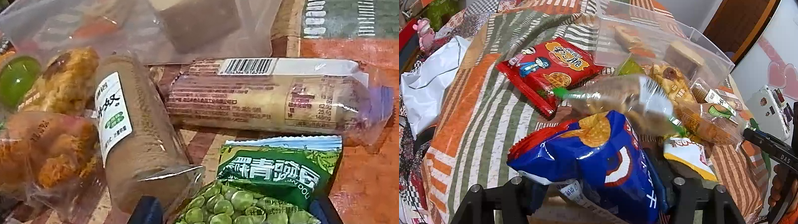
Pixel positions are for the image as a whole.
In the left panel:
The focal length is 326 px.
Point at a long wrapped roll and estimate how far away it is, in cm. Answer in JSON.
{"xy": [273, 98], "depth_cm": 15.2}
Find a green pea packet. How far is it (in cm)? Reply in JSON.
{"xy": [269, 192], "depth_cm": 12.1}
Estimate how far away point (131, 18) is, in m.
0.208
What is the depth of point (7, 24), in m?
0.238
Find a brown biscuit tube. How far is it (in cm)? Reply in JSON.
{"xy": [132, 135], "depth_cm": 14.1}
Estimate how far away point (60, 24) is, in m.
0.226
